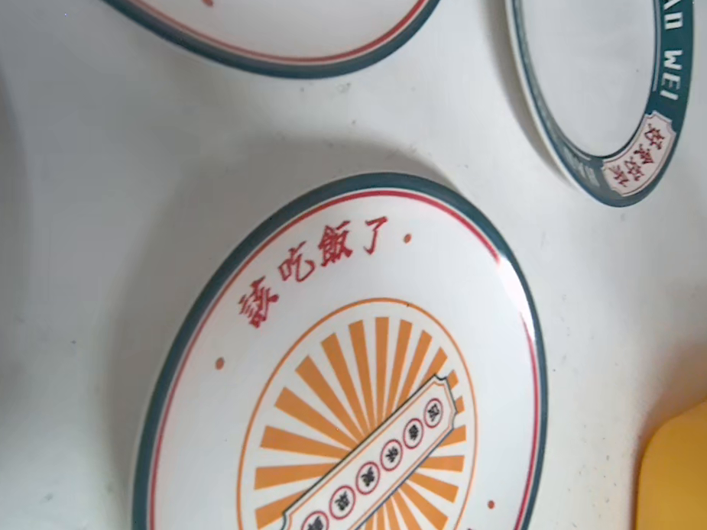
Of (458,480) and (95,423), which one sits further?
(458,480)

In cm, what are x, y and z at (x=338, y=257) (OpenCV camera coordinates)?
(-0.5, -0.2, 17.4)

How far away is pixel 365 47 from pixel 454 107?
5.7 cm

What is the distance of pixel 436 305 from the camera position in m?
0.21

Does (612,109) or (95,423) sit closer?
(95,423)

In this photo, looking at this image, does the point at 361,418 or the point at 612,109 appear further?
the point at 612,109

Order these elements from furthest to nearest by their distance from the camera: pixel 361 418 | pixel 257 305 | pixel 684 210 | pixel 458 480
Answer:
pixel 684 210
pixel 458 480
pixel 361 418
pixel 257 305

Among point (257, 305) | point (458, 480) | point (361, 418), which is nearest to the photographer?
point (257, 305)

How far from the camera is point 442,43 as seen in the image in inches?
8.45

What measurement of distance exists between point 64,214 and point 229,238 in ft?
0.15

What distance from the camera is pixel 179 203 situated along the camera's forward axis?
0.482 feet

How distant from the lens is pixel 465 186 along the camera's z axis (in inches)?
8.83

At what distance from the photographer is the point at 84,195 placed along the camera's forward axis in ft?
0.43

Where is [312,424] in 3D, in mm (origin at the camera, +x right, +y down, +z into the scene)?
(-14, 51, 171)

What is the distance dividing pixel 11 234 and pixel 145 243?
31mm

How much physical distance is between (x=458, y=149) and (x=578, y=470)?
184mm

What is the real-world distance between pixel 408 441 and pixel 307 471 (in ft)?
0.15

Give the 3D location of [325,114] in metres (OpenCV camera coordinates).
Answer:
(-0.010, -0.047, 0.179)

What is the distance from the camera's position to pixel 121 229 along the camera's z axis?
0.14 metres

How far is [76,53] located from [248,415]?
4.05 inches

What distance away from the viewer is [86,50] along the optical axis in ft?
0.44

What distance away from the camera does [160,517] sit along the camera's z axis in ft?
0.43

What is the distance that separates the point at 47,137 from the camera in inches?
5.00
